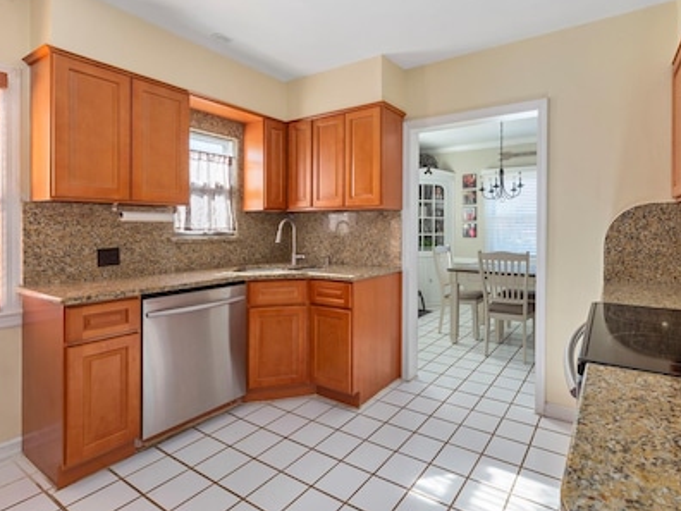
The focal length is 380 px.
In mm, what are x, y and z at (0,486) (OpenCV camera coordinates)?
(-1517, 1044, 2247)

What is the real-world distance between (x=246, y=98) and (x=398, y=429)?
8.60 feet

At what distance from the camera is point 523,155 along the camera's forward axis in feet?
16.1

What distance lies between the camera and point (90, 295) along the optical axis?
214cm

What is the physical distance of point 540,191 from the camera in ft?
7.36

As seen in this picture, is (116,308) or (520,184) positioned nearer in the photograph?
(116,308)

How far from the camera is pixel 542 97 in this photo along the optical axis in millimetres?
2199

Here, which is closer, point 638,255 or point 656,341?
point 656,341

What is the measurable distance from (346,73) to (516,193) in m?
3.24

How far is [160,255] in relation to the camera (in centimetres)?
298

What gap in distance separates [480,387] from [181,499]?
1.92 metres

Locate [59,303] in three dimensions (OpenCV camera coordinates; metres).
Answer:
(-1.25, 0.20, 2.10)

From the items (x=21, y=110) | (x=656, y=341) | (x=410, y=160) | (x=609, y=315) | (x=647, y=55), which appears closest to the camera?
(x=656, y=341)

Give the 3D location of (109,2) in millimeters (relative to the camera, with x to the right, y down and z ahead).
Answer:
(-1289, -1485, 2372)

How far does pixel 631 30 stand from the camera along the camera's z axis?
182 centimetres

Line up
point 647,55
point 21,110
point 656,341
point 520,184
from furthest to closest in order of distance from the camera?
point 520,184 > point 21,110 > point 647,55 > point 656,341

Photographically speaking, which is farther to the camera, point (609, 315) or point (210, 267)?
point (210, 267)

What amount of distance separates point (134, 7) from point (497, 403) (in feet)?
11.1

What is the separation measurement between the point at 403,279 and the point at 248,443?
1470 mm

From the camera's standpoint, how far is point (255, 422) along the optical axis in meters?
2.61

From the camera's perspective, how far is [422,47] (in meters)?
2.50

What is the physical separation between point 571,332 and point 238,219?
8.97 feet

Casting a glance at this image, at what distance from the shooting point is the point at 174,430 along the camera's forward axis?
2514mm
